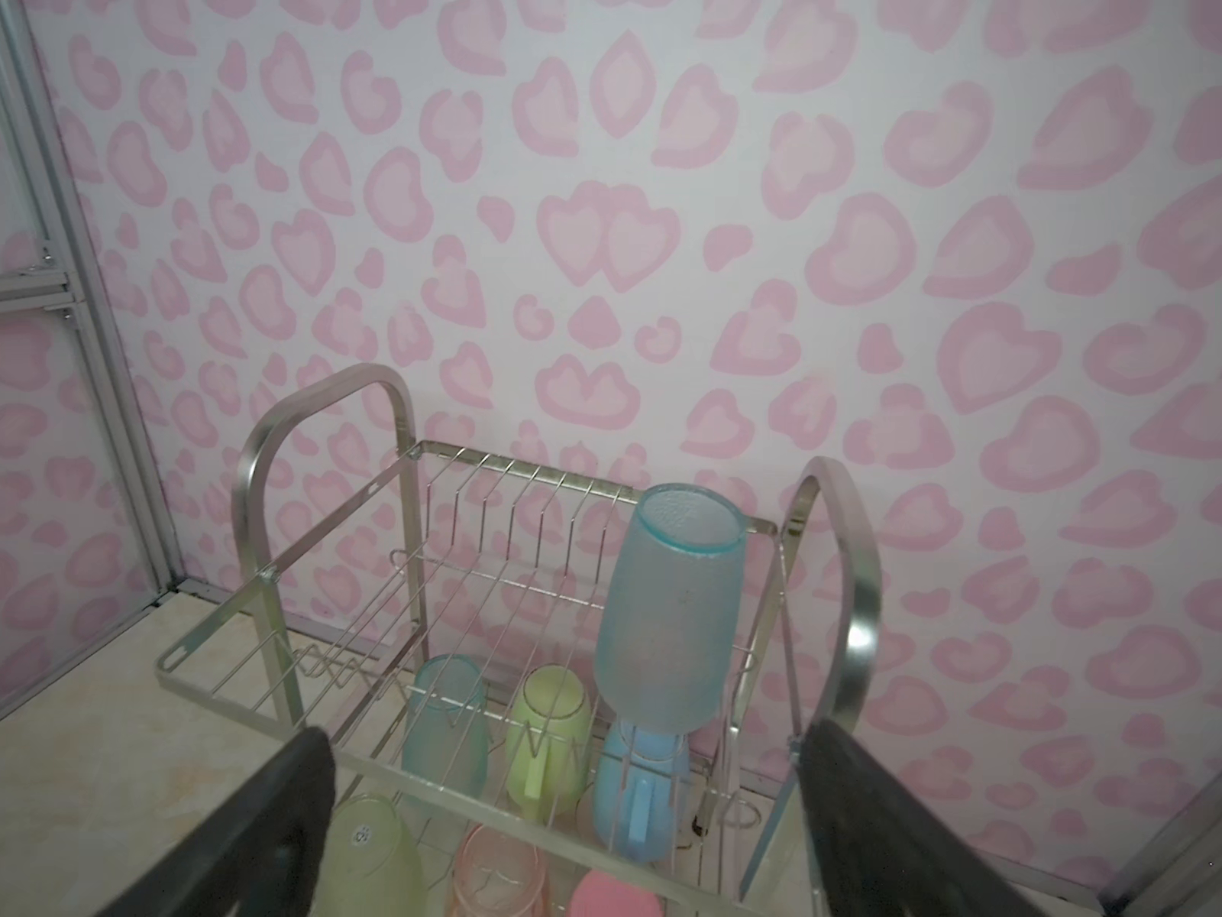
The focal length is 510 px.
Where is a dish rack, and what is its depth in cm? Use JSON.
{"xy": [488, 545], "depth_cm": 58.8}
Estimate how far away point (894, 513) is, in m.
0.441
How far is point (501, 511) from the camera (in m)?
0.564
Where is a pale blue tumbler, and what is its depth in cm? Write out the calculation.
Pixel: (667, 635)
Edges: (607, 596), (736, 621)
Size in pixels = √((736 - 607)² + (621 - 596)²) = 131 px
True size ≈ 6.9 cm
Depth = focal length · true size / size in pixels = 510 · 6.9 / 131 = 26.9 cm
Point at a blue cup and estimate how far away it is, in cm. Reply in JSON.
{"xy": [641, 804], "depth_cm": 39.7}
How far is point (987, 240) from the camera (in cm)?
35.4
